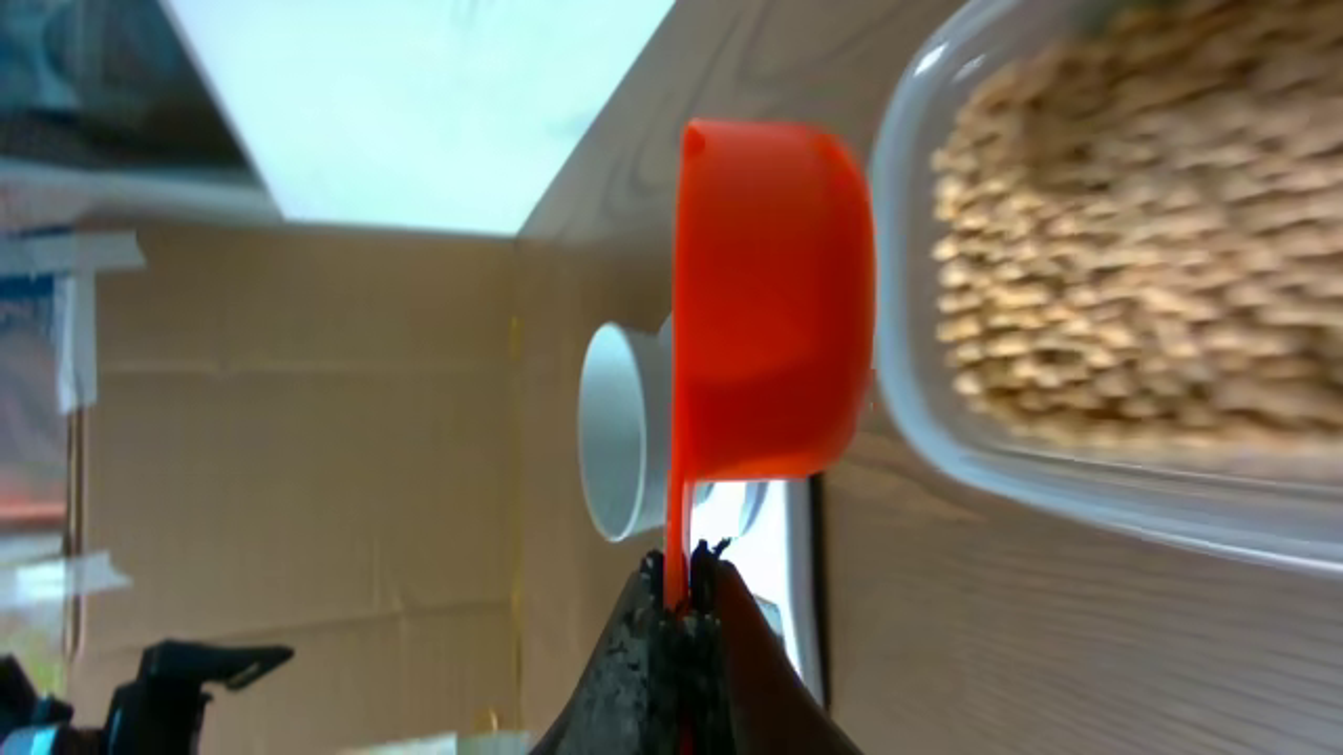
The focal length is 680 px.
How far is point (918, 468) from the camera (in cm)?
27.7
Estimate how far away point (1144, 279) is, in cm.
14.4
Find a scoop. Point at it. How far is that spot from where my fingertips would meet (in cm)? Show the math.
Where the fingertips would meet: at (663, 624), depth ≈ 9.5 cm
Scoop: at (771, 296), depth ≈ 9.5 cm
Ahead = object depth - fingertip depth = 9.5 - 9.5 = 0.0 cm
Right of the fingertips ≈ 1.5 cm
Down from the fingertips ≈ -4.6 cm
Straight-line distance = sqrt(ahead^2 + right^2 + down^2) = sqrt(0.0^2 + 1.5^2 + (-4.6)^2) = 4.8 cm
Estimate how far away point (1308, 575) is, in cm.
16.0
